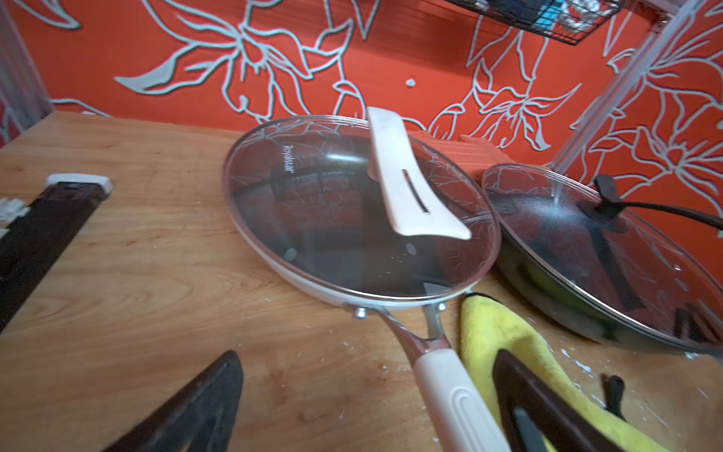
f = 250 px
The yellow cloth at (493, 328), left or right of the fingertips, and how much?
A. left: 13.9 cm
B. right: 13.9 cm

B.

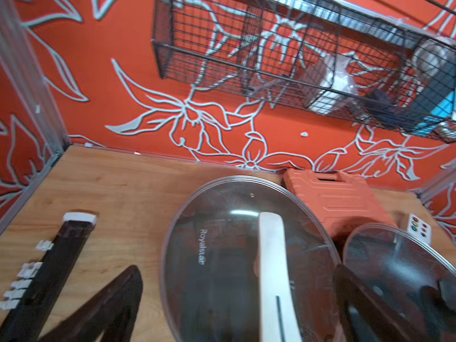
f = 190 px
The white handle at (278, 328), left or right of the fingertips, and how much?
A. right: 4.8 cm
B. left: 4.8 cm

A.

